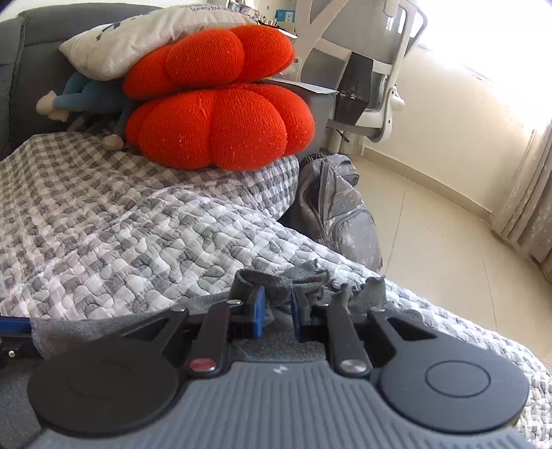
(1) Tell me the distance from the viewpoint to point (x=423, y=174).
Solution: 1778 mm
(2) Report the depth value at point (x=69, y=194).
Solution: 282 mm
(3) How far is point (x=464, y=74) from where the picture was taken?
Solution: 1269 mm
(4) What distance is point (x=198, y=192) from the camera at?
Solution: 342 mm
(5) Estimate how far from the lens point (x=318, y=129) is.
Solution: 680 mm
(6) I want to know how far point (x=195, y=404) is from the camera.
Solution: 40 mm
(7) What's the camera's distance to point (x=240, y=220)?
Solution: 294 mm
